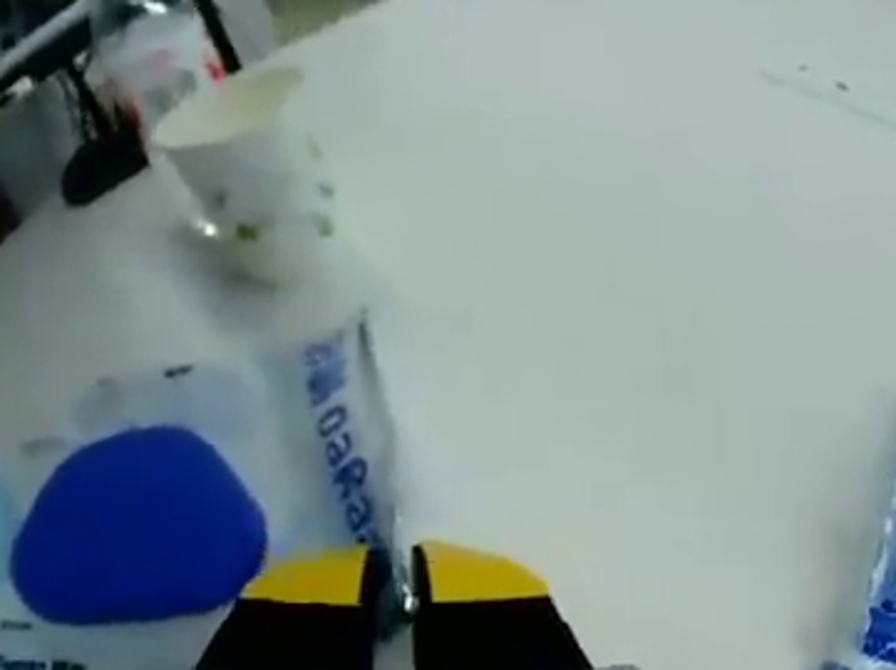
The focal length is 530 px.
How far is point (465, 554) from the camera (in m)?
0.098
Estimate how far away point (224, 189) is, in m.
0.184
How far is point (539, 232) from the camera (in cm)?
20.7
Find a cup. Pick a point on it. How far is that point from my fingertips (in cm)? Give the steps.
Where the fingertips would meet: at (420, 526), depth ≈ 12.8 cm
Cup: at (239, 152), depth ≈ 17.2 cm
Ahead = object depth - fingertip depth = 17.2 - 12.8 = 4.4 cm
Right of the fingertips ≈ -5.9 cm
Down from the fingertips ≈ -11.0 cm
Total distance = √(ahead² + right² + down²) = √(4.4² + (-5.9)² + (-11.0)²) = 13.2 cm
